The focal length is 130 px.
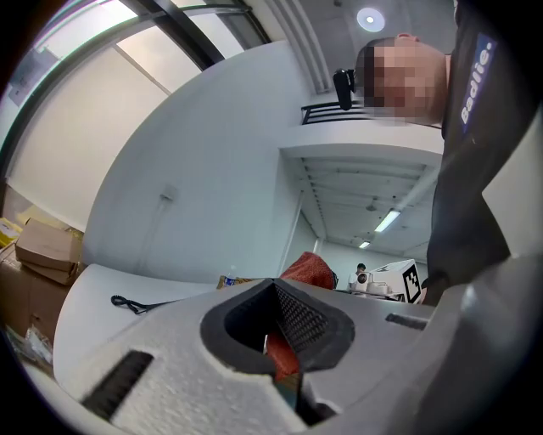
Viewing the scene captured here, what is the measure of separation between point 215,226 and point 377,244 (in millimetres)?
5125

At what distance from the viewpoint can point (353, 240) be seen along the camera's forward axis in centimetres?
410.5

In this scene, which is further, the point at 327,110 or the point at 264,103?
the point at 327,110

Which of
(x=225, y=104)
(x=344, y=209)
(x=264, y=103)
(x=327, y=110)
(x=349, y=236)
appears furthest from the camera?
(x=349, y=236)

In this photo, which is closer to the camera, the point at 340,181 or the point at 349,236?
the point at 340,181

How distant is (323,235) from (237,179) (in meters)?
4.357

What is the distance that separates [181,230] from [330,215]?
11.123 feet

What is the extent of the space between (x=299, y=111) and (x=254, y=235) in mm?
2330

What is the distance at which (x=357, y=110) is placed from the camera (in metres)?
1.401

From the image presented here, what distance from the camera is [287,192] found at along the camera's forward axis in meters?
1.924

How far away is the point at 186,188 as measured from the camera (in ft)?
2.398

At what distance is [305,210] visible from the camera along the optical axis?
3127 millimetres

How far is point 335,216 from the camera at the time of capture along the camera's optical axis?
3.264m

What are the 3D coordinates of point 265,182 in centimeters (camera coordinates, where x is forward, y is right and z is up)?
(144.7, -7.2, 39.9)

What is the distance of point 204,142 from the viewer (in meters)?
0.773

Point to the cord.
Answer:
(128, 302)

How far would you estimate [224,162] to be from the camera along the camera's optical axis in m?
0.944

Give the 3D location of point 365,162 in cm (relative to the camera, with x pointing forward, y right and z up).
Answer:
(152.4, 133.7, 77.7)
